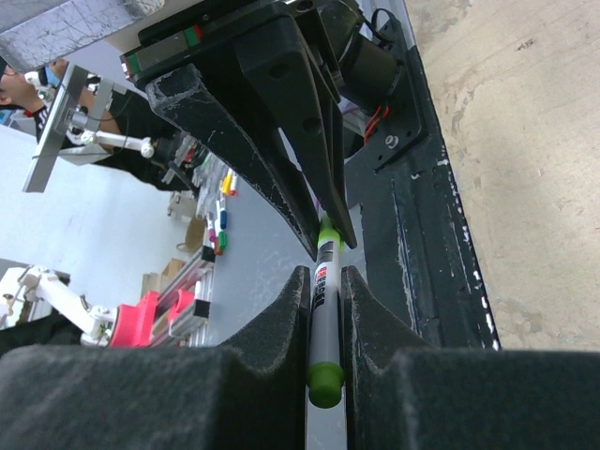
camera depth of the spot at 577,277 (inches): 8.7
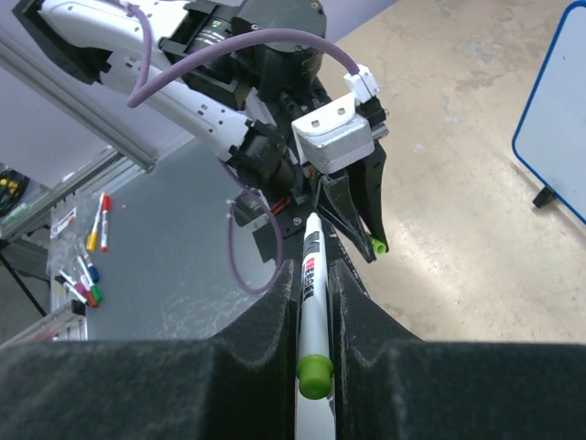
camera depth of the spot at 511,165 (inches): 21.2
